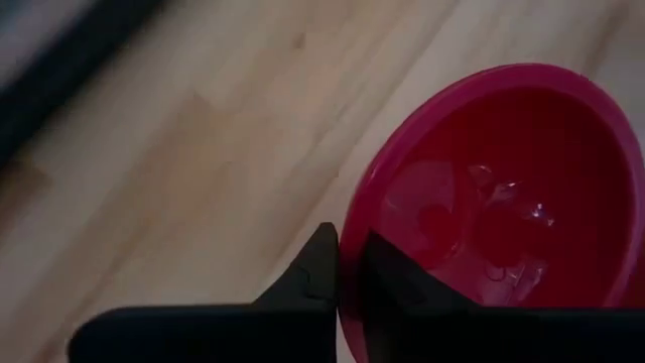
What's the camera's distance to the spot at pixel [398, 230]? 0.118 m
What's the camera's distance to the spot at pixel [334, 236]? 0.095 m
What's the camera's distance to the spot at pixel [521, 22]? 0.242 m
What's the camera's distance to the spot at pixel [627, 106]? 0.268 m
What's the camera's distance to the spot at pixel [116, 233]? 0.159 m
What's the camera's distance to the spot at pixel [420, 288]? 0.064 m
